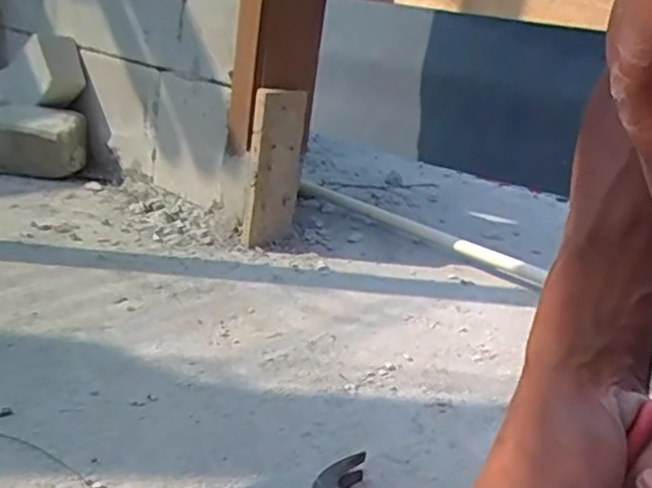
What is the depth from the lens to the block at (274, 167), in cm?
95.6
